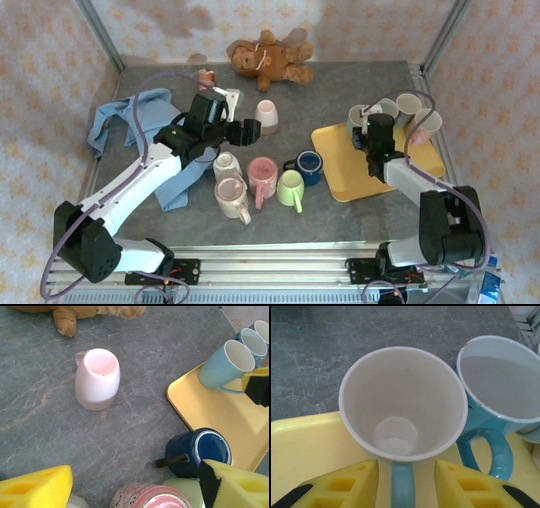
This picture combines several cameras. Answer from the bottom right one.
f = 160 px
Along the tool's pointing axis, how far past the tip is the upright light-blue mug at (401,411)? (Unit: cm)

approx. 8 cm

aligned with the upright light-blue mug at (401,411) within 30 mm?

yes

